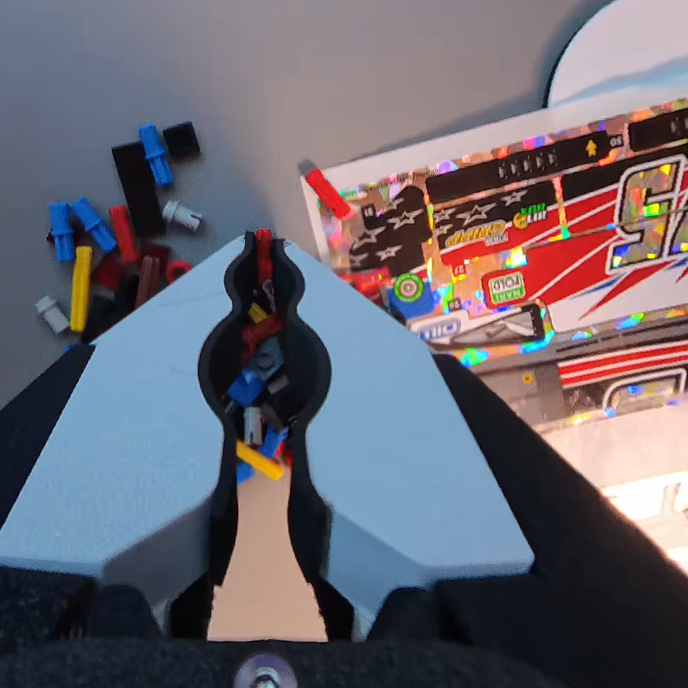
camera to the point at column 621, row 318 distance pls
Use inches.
7 inches
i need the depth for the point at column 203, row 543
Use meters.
0.07 meters
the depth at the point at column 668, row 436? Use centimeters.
18 centimeters
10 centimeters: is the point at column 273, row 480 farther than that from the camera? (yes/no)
yes
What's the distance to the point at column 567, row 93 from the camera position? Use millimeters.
154 millimeters
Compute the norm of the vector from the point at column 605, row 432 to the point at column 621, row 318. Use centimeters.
3 centimeters
